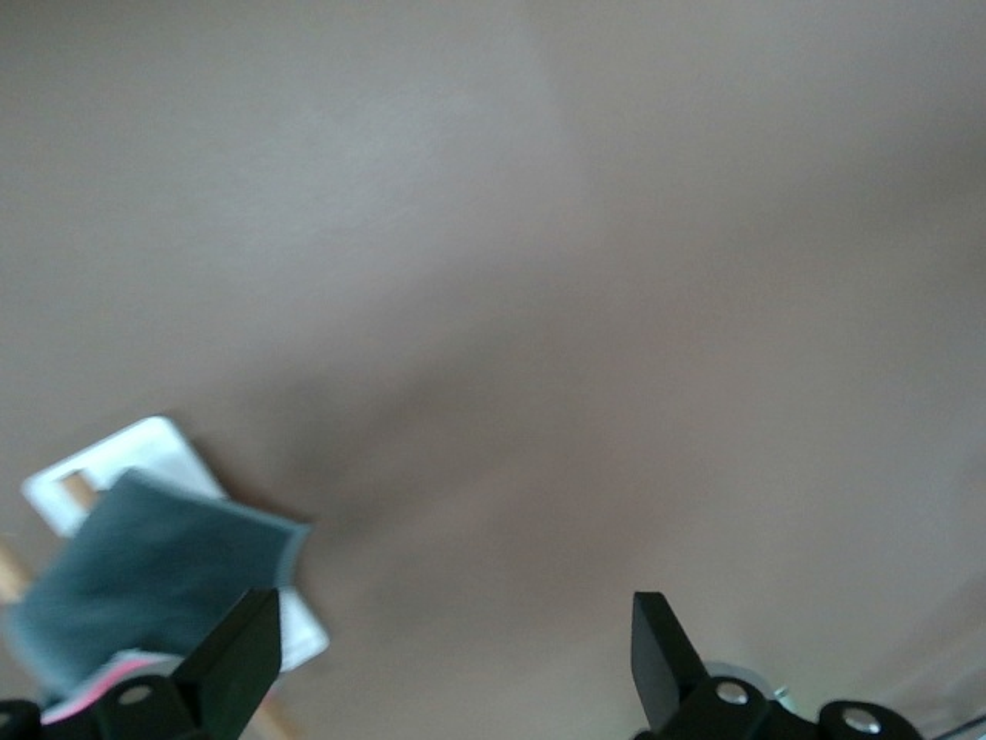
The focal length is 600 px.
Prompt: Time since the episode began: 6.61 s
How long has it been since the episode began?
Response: 6.61 s

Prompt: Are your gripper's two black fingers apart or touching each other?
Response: The two black fingers are apart.

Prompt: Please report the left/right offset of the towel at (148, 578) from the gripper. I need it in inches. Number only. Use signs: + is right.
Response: -8.4

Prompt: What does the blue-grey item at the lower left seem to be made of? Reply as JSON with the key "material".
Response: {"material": "fabric"}

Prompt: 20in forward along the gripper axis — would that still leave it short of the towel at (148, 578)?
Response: nope

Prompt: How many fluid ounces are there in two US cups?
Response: 16 fluid ounces

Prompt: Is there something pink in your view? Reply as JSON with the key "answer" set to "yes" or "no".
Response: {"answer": "yes"}

